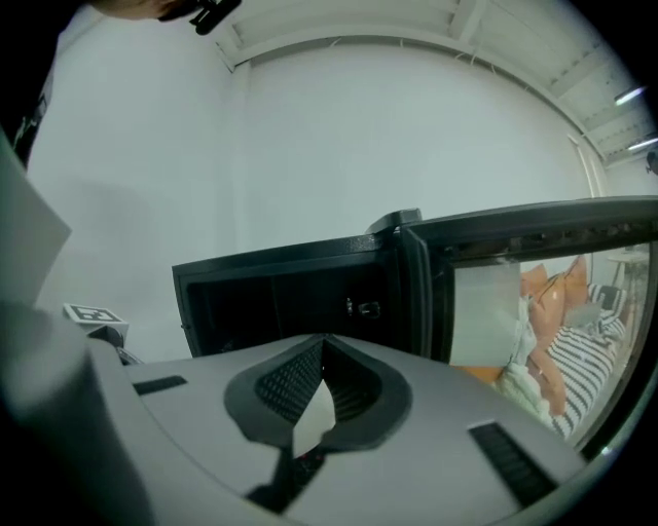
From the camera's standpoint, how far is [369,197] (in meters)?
0.608

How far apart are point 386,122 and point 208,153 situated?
0.943 meters

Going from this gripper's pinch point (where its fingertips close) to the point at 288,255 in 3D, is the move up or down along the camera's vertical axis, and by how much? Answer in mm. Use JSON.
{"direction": "up", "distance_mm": 61}

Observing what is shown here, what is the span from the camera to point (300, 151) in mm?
633

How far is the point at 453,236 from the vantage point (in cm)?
10.1

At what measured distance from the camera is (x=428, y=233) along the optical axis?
0.110m

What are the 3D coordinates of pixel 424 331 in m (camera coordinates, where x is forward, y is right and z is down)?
(0.112, 0.080, 0.059)

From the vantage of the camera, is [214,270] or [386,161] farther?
[386,161]

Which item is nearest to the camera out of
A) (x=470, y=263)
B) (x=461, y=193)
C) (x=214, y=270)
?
(x=470, y=263)

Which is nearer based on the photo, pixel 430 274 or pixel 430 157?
pixel 430 274

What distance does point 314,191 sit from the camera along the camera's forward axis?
63.0 centimetres

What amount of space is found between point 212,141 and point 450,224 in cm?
114.2

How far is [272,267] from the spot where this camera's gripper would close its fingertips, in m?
0.115

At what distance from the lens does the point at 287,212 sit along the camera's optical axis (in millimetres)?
644

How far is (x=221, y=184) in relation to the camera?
675 millimetres

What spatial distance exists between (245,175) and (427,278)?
86.9 centimetres

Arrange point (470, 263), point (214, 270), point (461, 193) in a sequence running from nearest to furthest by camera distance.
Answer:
point (470, 263) < point (214, 270) < point (461, 193)

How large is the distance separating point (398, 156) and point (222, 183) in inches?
34.76

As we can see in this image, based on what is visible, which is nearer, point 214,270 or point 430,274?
point 430,274

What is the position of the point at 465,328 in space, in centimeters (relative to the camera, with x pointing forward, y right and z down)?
(10.8, 12.5, 6.1)

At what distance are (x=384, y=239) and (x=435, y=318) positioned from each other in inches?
3.90

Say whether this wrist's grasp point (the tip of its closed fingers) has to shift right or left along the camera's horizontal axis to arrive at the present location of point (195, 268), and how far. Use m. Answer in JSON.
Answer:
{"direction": "left", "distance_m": 0.206}

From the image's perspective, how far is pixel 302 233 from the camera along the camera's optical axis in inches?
25.17

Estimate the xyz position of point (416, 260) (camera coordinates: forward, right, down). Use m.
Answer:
(0.113, 0.069, -0.001)

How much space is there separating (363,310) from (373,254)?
94 mm

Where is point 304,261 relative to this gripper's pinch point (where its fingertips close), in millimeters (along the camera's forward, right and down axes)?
(80, -22, -53)

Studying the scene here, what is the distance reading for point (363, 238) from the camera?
178 millimetres
